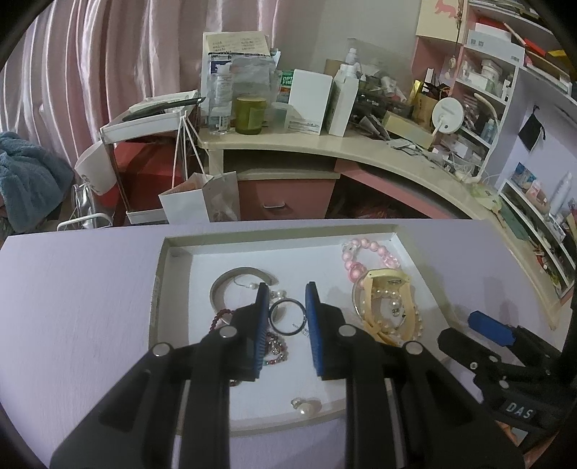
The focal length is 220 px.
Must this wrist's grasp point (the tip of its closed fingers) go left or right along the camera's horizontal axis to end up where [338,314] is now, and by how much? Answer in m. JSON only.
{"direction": "right", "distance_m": 0.022}

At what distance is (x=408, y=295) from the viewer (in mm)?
190

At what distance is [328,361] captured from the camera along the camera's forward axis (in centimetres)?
6.5

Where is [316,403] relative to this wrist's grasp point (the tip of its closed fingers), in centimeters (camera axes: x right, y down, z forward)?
(2.4, 10.1, 1.0)

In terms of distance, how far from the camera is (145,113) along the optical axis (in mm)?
387

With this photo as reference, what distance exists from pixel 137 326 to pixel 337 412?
192 millimetres

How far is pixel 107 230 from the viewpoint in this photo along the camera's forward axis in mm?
232

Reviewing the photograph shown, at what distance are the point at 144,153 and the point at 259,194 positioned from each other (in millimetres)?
358

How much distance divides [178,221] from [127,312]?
35.3cm

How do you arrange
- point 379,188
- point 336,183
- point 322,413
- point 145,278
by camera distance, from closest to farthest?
point 322,413 → point 145,278 → point 379,188 → point 336,183

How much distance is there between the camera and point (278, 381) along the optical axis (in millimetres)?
152

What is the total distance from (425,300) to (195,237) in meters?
0.28

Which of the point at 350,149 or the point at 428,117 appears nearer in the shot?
the point at 350,149

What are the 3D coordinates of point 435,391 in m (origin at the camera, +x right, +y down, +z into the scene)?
(0.046, 0.048, 0.044)

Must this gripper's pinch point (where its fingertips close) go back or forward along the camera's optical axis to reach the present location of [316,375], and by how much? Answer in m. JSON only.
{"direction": "forward", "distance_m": 0.029}

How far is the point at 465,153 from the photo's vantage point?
65.4 centimetres

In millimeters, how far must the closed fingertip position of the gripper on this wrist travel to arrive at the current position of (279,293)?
81

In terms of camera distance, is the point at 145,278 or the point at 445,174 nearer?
the point at 145,278

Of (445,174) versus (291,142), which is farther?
(445,174)

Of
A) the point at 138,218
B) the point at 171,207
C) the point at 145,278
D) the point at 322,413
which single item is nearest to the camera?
the point at 322,413

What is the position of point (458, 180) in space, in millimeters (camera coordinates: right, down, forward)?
(618, -197, 604)

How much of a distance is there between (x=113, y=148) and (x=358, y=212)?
36.71 inches

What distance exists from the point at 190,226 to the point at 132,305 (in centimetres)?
12.3

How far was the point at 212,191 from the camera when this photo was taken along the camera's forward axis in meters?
0.49

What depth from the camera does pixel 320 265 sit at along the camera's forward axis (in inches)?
9.64

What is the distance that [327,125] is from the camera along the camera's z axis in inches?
24.56

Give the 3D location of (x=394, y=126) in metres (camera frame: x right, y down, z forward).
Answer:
(0.404, -0.413, 0.693)
